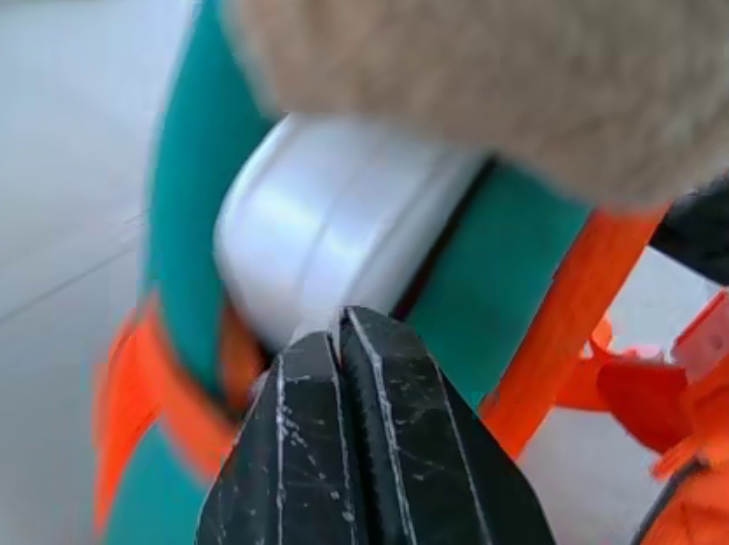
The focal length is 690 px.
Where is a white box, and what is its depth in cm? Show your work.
Pixel: (331, 229)
Endpoints: (243, 167), (415, 274)
Size in pixels = √((415 − 243)² + (274 − 167)²) = 203 px
Actual size ≈ 3.1 cm
Distance = focal length × actual size / size in pixels = 690 × 3.1 / 203 = 10.5 cm
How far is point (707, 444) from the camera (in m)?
0.147
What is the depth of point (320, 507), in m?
0.060
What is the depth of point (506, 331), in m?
0.113
